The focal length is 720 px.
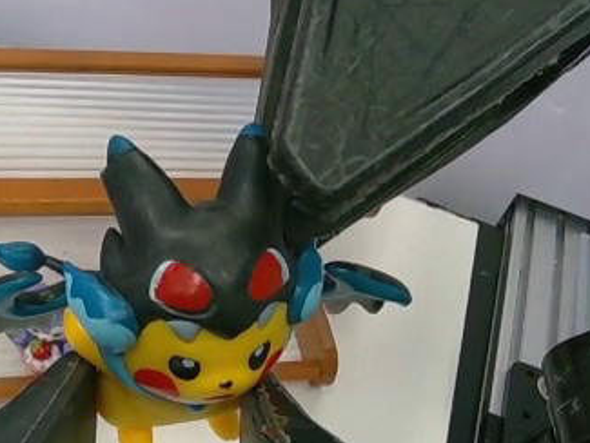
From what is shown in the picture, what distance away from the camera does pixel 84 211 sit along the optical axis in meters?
0.396

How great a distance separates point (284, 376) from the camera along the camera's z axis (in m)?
0.508

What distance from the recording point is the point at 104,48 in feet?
2.517

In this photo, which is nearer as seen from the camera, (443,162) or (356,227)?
(443,162)

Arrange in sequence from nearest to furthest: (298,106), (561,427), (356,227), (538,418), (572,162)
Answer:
(298,106) → (561,427) → (538,418) → (356,227) → (572,162)

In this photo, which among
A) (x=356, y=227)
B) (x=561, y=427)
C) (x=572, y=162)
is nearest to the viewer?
(x=561, y=427)

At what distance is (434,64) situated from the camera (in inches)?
4.31

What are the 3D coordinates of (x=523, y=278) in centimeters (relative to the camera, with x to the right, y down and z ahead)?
(20.2, 5.3, 67.1)

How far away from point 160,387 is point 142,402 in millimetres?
13

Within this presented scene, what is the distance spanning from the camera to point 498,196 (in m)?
0.748

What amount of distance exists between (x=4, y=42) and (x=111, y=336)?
0.787 metres

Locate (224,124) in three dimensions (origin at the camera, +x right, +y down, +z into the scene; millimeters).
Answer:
(-53, -70, 530)

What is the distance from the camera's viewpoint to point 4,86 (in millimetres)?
458

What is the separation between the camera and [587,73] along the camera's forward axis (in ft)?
2.128

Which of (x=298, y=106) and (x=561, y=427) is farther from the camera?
(x=561, y=427)

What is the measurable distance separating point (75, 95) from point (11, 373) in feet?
0.643

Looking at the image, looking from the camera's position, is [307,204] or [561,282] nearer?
[307,204]

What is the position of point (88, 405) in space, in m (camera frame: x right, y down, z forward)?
(-0.038, 0.034, 0.127)

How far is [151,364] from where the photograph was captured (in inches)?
4.41

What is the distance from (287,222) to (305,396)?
429mm

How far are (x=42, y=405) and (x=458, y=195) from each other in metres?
0.685

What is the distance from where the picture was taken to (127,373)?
0.115 meters
